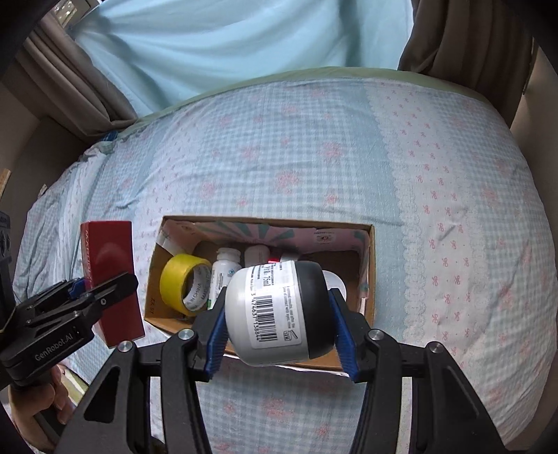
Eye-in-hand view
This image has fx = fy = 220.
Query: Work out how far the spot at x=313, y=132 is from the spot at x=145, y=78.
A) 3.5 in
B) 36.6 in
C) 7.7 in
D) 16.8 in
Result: B
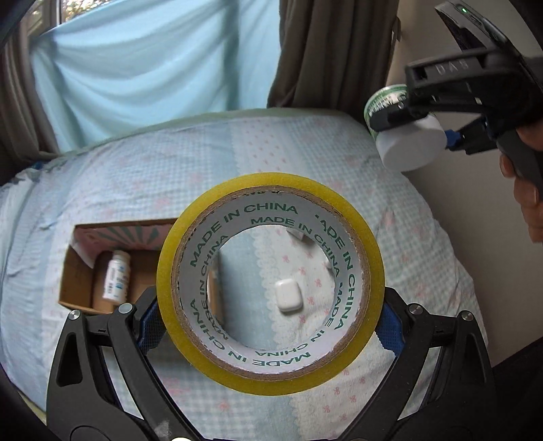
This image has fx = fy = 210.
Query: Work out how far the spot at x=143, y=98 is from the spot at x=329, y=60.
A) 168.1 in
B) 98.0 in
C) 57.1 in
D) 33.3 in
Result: D
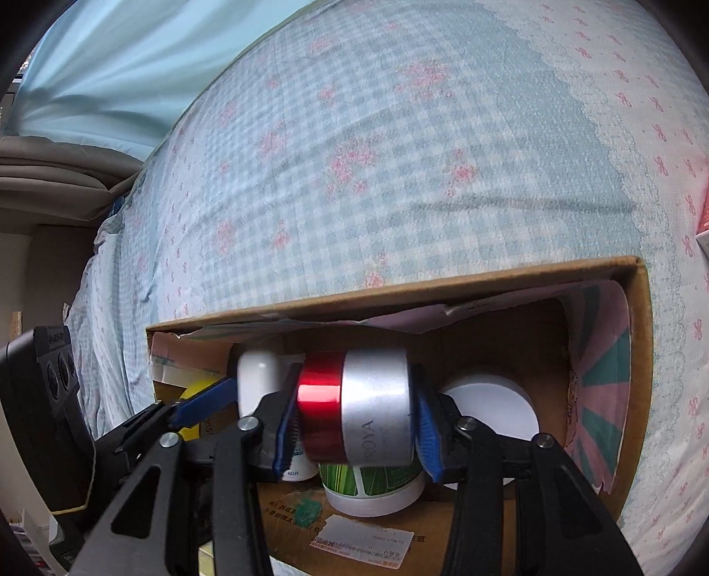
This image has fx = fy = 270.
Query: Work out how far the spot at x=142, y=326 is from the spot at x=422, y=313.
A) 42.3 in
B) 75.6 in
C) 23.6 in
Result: C
